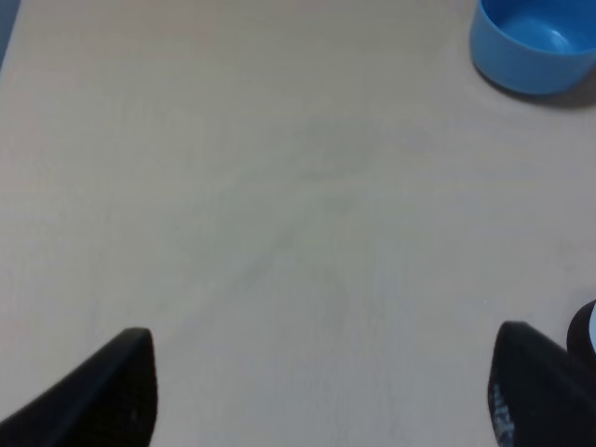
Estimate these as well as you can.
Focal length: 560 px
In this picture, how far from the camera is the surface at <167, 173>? About 44.6 cm.
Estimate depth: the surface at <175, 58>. About 52.3 cm.
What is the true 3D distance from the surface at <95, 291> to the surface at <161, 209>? About 7.7 cm.
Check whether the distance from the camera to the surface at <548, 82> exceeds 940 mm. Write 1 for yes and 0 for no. 0
